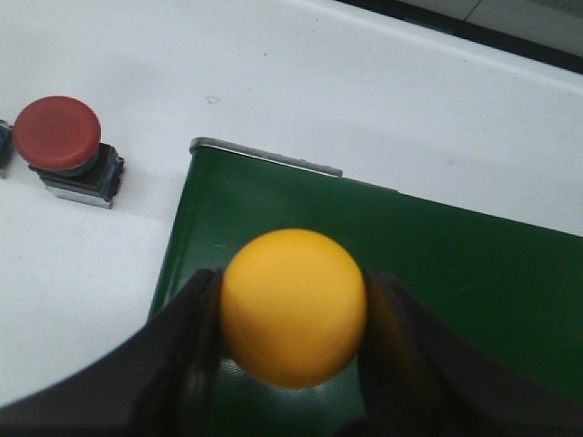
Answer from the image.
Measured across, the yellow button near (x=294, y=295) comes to 3.8 centimeters.
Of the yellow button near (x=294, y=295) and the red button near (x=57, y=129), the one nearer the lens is the yellow button.
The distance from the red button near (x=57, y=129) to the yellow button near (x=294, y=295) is 16.0 centimeters.
